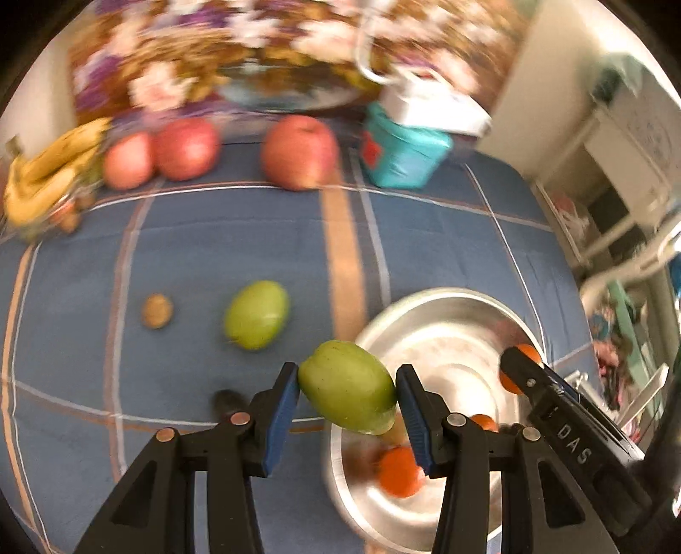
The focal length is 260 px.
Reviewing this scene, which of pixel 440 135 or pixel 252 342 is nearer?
pixel 252 342

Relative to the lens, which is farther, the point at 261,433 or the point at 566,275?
the point at 566,275

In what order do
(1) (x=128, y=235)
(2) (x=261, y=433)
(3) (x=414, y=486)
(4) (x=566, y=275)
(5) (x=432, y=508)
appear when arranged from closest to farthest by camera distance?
(2) (x=261, y=433)
(3) (x=414, y=486)
(5) (x=432, y=508)
(1) (x=128, y=235)
(4) (x=566, y=275)

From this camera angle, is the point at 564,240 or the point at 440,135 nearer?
the point at 440,135

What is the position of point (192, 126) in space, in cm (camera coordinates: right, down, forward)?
(-15.2, -17.3, 18.7)

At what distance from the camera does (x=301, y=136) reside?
0.198 m

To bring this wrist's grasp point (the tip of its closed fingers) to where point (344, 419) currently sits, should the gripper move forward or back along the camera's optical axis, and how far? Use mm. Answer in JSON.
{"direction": "back", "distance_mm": 26}

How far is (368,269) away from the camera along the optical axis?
21.7 centimetres

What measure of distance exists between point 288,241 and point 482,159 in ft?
1.300

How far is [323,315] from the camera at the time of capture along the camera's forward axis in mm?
198

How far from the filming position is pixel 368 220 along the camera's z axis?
0.243m

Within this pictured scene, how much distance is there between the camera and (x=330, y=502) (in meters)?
0.149

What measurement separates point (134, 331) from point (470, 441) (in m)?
0.230

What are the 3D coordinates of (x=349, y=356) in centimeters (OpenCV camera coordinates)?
(0.2, 2.3, 10.6)

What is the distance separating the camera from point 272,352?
7.19 inches

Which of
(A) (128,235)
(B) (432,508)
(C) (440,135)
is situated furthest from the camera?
(C) (440,135)

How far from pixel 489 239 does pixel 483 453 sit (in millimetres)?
292

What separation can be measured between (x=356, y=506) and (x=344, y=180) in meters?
0.296

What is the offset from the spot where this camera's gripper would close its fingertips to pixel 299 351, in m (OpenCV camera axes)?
(-0.032, 0.003, 0.057)

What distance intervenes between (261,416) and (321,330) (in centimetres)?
12.0

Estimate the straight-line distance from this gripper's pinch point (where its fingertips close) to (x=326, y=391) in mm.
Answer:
30

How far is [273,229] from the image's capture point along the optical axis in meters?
0.218

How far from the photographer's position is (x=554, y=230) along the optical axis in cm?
36.0

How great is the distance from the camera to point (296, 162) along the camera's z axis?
0.207m

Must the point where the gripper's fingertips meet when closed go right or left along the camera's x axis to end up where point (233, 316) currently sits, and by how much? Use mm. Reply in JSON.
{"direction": "left", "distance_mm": 72}

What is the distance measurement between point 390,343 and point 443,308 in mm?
55

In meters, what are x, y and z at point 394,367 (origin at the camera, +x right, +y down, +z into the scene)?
(0.039, 0.053, 0.198)
